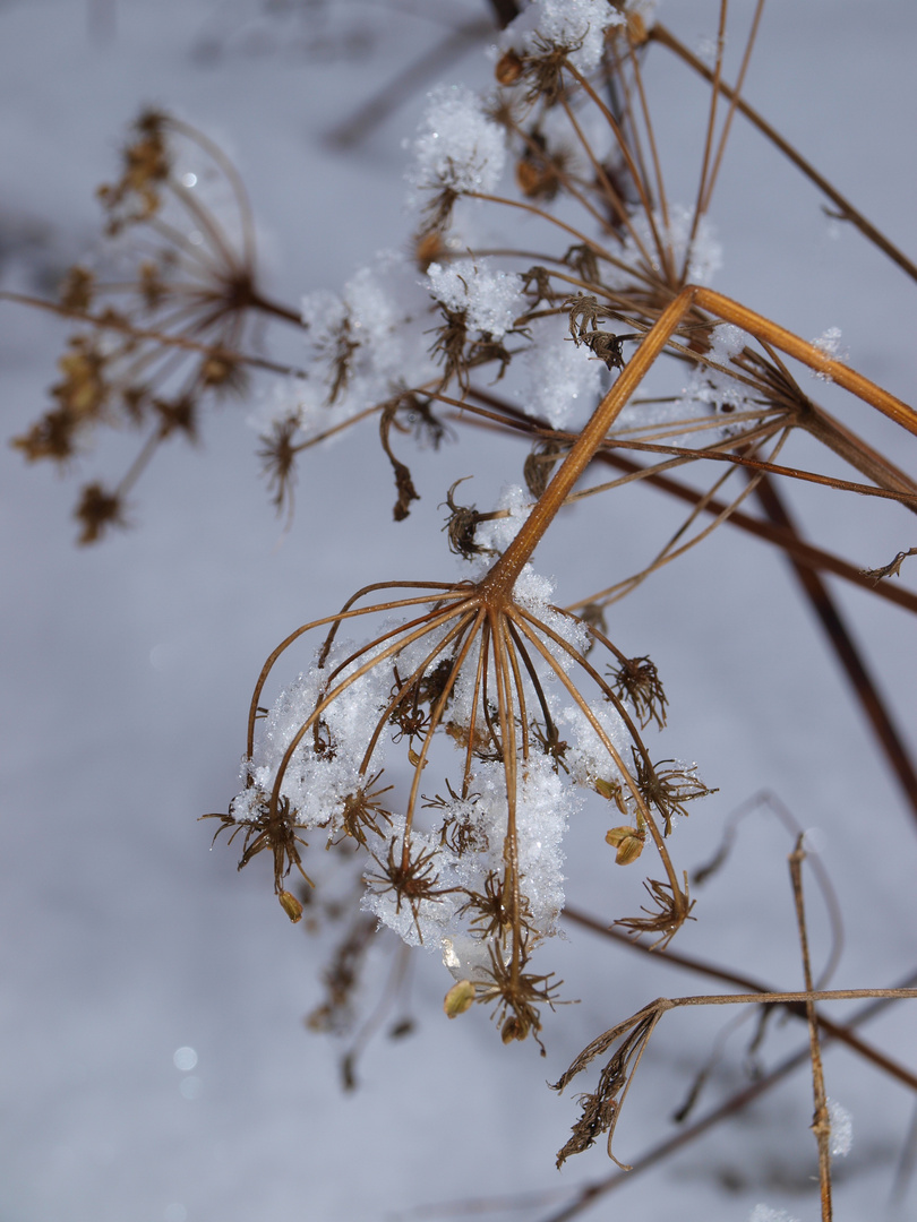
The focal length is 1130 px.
Estimate how far point (603, 758) lies from the dried umbel cluster seen at (495, 782) in the physical scene. In metres, please.
Around 0.011 meters.
Tell me how far into the scene the dried umbel cluster seen at (495, 782) sits, measured from the camera. In metres, please.
Around 0.112 meters.
Point (291, 734): less than 0.064 meters from camera?
No.
What is the depth value of point (413, 358) in metres?
Around 0.150 meters.
What distance separates point (457, 694) from the camera in metres?
Around 0.116 meters.
